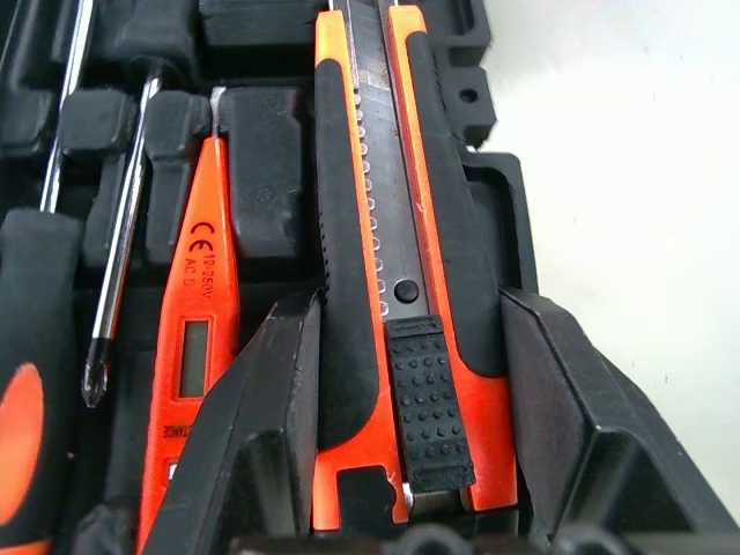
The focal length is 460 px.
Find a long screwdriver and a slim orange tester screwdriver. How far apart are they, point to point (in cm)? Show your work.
Long screwdriver: at (39, 239), depth ≈ 10.2 cm
Slim orange tester screwdriver: at (199, 324), depth ≈ 9.5 cm
Gap across the image ≈ 4.3 cm
Depth gap = 10.2 − 9.5 = 0.7 cm
Total distance = √(gap across the image² + depth gap²) = √(4.3² + 0.7²) = 4.4 cm
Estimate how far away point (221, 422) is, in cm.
6.2
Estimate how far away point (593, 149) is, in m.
0.144
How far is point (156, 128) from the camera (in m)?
0.113
